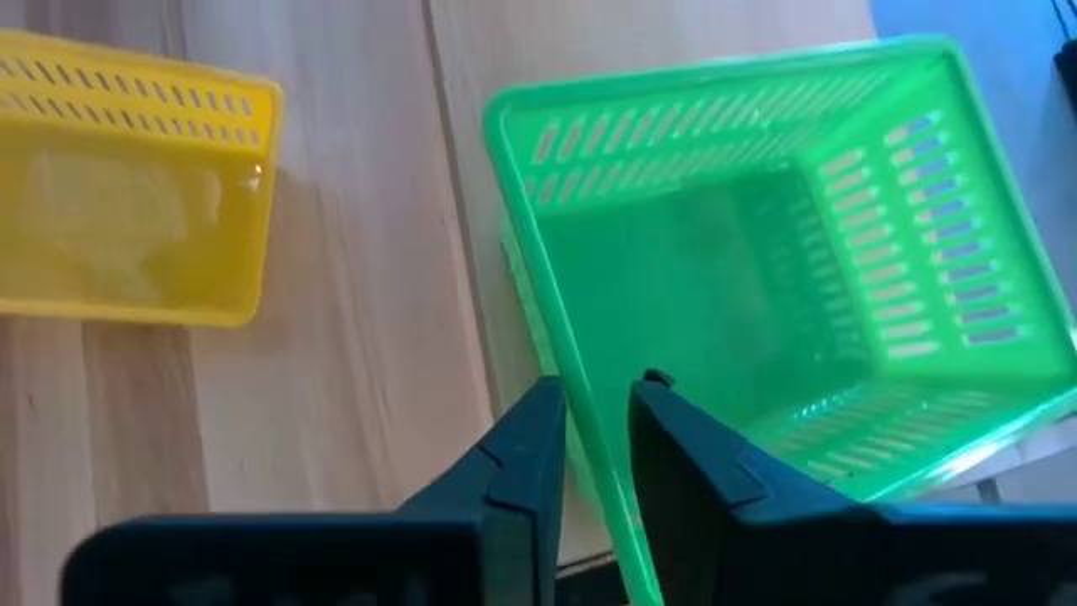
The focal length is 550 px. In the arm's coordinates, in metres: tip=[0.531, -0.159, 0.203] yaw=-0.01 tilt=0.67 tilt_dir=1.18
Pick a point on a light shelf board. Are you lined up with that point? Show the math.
Light shelf board: at (473, 339)
Going straight down, the gripper lands at: (461, 426)
Offset right in the picture ≈ 0.005 m
Offset up in the picture ≈ 0.049 m
Picture right, in the arm's axes = (cos(yaw), sin(yaw)) = (cos(-0.01), sin(-0.01)) = (1.000, -0.010)
Picture up, in the arm's axes = (-sin(yaw), cos(yaw)) = (0.010, 1.000)
Move = offset right × picture right + offset up × picture up = 0.005 × (1.000, -0.010) + 0.049 × (0.010, 1.000) = (0.005, 0.049) m
New position = tip + move = (0.531, -0.159) + (0.005, 0.049) = (0.536, -0.110) m
Length of the move = √(0.005² + 0.049²) = 0.049 m
Lined up (within 0.02 m)? 0.049 ≥ 0.02, so no
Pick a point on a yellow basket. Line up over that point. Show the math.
Yellow basket: at (127, 187)
Going straight down, the gripper lands at: (461, 426)
Offset right in the picture ≈ -0.174 m
Offset up in the picture ≈ 0.113 m
Picture right, in the arm's axes = (cos(yaw), sin(yaw)) = (cos(-0.01), sin(-0.01)) = (1.000, -0.010)
Picture up, in the arm's axes = (-sin(yaw), cos(yaw)) = (0.010, 1.000)
Move = offset right × picture right + offset up × picture up = -0.174 × (1.000, -0.010) + 0.113 × (0.010, 1.000) = (-0.173, 0.115) m
New position = tip + move = (0.531, -0.159) + (-0.173, 0.115) = (0.358, -0.044) m
Length of the move = √((-0.173)² + 0.115²) = 0.208 m
Lined up before the move (within 0.02 m)? 0.208 ≥ 0.02, so no
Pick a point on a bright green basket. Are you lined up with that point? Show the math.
Bright green basket: at (791, 271)
Going straight down, the gripper lands at: (461, 426)
Offset right in the picture ≈ 0.199 m
Offset up in the picture ≈ 0.098 m
Picture right, in the arm's axes = (cos(yaw), sin(yaw)) = (cos(-0.01), sin(-0.01)) = (1.000, -0.010)
Picture up, in the arm's axes = (-sin(yaw), cos(yaw)) = (0.010, 1.000)
Move = offset right × picture right + offset up × picture up = 0.199 × (1.000, -0.010) + 0.098 × (0.010, 1.000) = (0.200, 0.096) m
New position = tip + move = (0.531, -0.159) + (0.200, 0.096) = (0.731, -0.063) m
Length of the move = √(0.200² + 0.096²) = 0.222 m
Lined up (within 0.02 m)? 0.222 ≥ 0.02, so no
